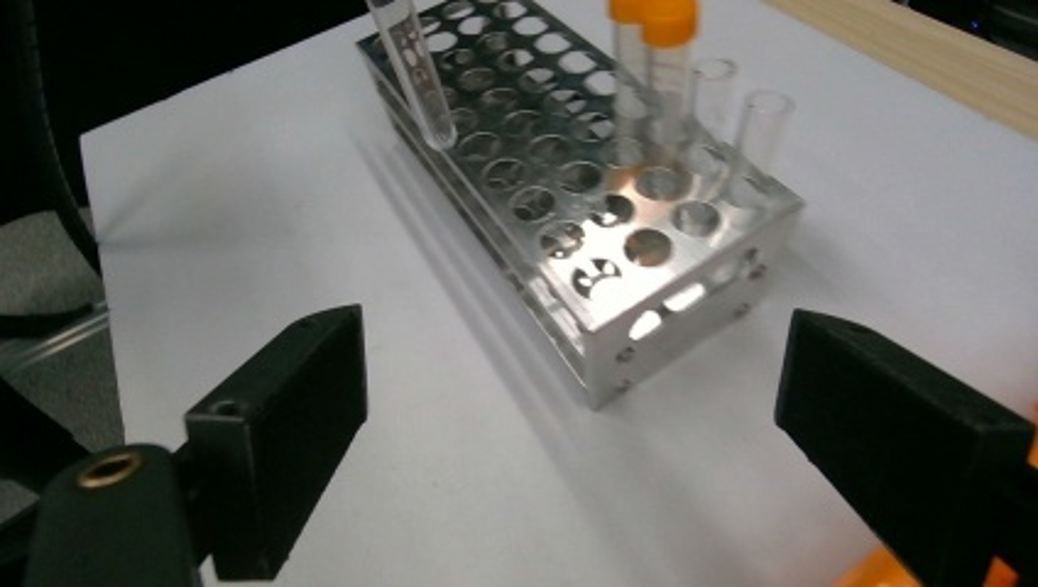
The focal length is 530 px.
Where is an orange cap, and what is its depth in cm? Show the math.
Position in the image: (662, 28)
Endpoints: (642, 24), (696, 24)
Size in the image = 696 − 642 = 54 px
Actual size ≈ 1.9 cm
Depth = focal length × actual size ÷ size in the image = 530 × 1.9 ÷ 54 = 18.6 cm
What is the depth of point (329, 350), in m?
0.08
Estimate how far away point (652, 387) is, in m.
0.25
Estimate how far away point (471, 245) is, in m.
0.31
